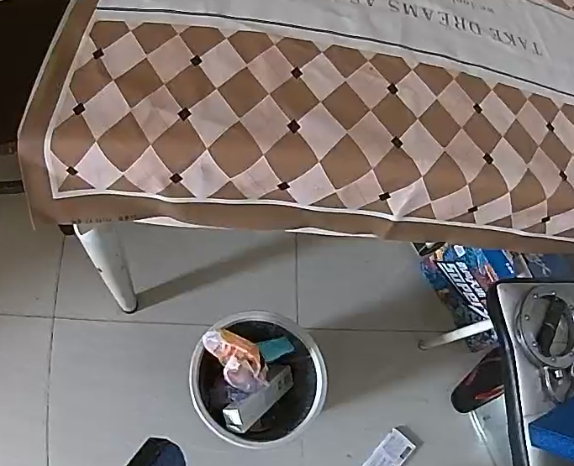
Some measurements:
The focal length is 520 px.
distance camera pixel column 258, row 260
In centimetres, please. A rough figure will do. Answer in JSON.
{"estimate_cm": 126}
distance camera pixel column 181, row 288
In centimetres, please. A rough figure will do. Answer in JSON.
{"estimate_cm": 120}
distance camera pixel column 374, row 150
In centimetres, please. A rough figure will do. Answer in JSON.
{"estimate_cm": 55}
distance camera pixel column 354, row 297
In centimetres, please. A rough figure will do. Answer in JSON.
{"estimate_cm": 126}
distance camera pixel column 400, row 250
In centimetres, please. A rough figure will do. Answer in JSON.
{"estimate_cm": 135}
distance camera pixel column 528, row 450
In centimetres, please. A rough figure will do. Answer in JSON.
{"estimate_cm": 73}
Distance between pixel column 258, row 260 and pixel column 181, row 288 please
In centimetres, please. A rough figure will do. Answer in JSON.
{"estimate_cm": 20}
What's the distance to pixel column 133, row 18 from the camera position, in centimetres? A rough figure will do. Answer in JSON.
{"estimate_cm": 58}
